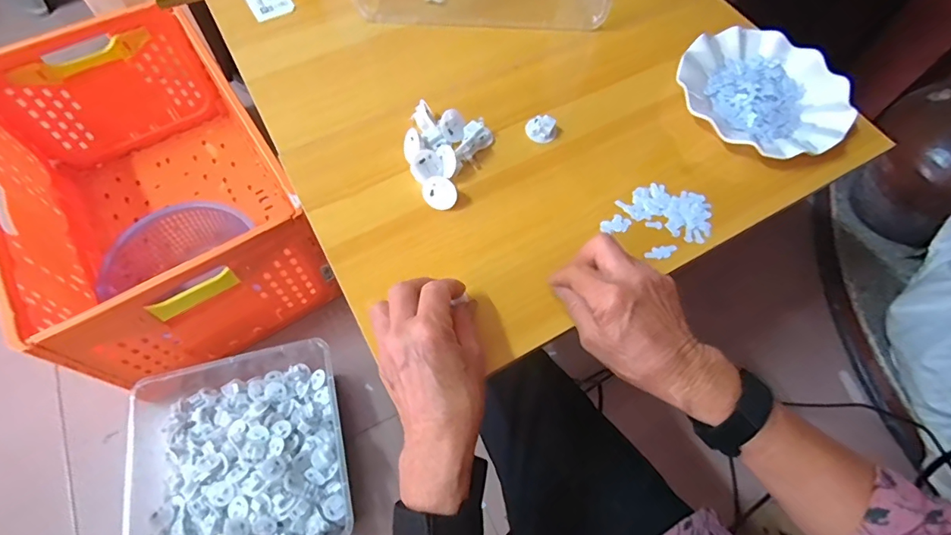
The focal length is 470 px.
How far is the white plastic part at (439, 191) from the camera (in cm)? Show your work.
Opposite edges: (421, 193), (458, 193)
Actual size ≈ 3.6 cm
Size in the image = 458 - 421 = 37 px
Distance from the camera = focal length × actual size / size in the image = 470 × 3.6 / 37 = 45.7 cm
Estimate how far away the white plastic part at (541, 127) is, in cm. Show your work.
Opposite edges: (524, 129), (557, 129)
Actual size ≈ 3.5 cm
Size in the image = 557 - 524 = 33 px
Distance from the camera = focal length × actual size / size in the image = 470 × 3.5 / 33 = 49.8 cm
